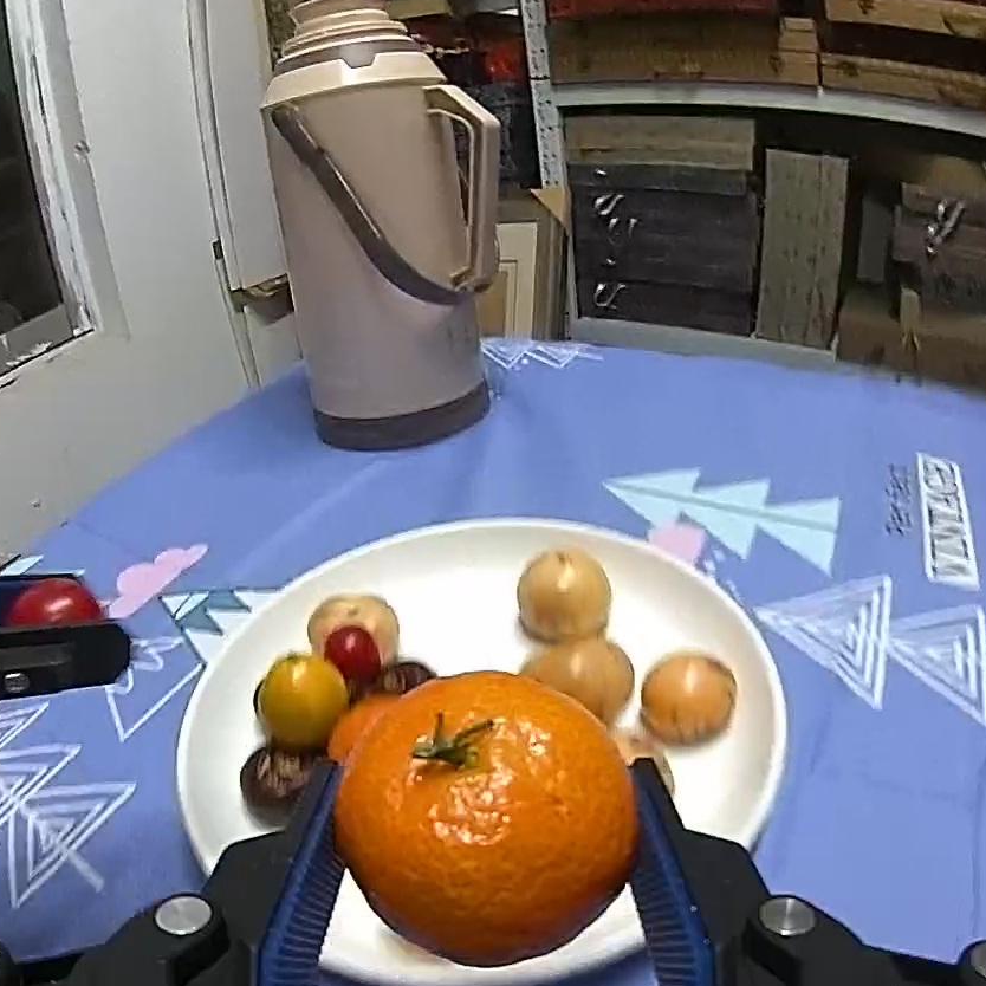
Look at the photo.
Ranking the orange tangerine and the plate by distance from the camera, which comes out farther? The plate.
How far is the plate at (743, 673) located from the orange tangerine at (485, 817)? 23.8 cm.
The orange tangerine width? 4.3 cm.
